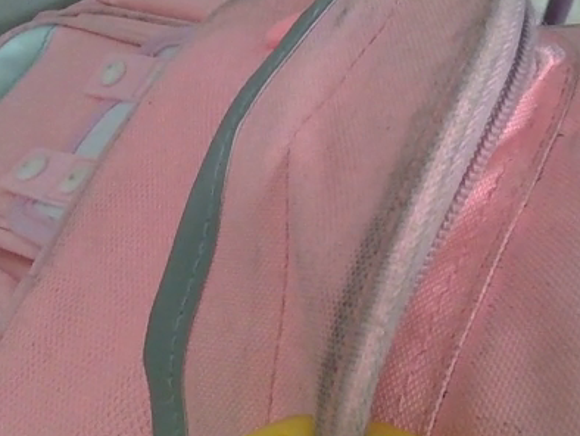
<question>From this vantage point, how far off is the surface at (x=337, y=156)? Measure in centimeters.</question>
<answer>It's about 13.2 cm away.</answer>
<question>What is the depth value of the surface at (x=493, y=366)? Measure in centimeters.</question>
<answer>Roughly 9.7 cm.</answer>
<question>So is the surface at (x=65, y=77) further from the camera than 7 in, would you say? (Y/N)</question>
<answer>Y</answer>
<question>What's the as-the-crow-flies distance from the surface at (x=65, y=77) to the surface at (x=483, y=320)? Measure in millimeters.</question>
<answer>About 337 mm.</answer>
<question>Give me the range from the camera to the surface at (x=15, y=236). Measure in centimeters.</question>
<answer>31.3 cm, roughly.</answer>
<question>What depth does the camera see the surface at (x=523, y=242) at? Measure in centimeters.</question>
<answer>Roughly 10.9 cm from the viewpoint.</answer>
